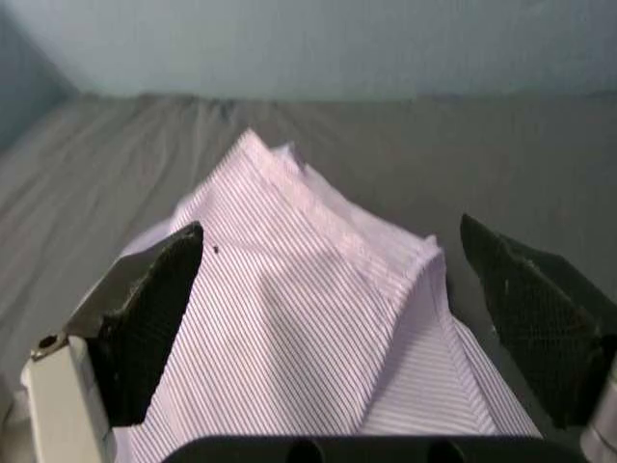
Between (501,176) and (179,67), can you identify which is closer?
(501,176)

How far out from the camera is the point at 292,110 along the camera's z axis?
0.506 metres

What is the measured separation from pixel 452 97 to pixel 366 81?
0.127 metres

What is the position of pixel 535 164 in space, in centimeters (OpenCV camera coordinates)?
(22.9, -5.2, 30.9)

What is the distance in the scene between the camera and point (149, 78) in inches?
29.66

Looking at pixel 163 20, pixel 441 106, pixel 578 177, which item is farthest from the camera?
pixel 163 20

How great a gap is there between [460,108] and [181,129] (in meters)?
0.459

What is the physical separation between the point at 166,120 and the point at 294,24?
0.306 metres

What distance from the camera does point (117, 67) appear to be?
788 millimetres

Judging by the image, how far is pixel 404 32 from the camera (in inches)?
16.12

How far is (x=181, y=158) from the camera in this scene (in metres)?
0.510

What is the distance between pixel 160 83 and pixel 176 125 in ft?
0.719

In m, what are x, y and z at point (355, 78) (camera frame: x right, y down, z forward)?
(0.077, -0.181, 0.485)

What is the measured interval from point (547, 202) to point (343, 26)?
0.999 feet

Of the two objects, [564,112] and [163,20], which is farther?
[163,20]

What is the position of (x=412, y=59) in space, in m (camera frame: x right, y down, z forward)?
(0.145, -0.179, 0.426)

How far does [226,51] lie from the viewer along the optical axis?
577 millimetres

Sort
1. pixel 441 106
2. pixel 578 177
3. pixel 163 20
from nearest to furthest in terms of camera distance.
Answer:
pixel 578 177 → pixel 441 106 → pixel 163 20

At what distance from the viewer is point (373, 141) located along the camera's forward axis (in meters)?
0.411

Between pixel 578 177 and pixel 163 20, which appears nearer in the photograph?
pixel 578 177

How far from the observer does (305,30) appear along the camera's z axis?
0.474 m

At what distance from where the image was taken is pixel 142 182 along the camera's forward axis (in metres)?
0.509

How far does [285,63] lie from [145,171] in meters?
0.276
